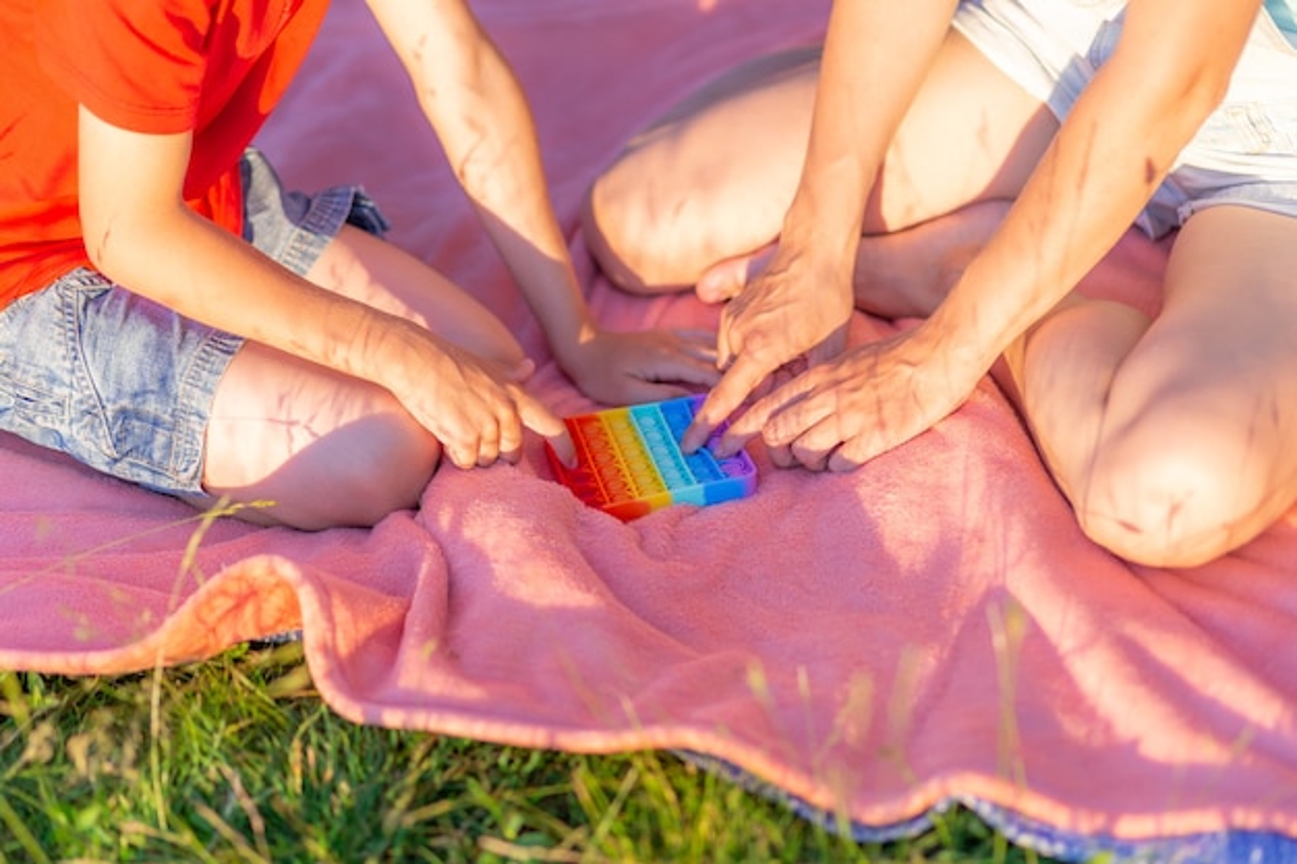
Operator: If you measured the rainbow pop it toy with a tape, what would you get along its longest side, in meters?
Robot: about 0.12m
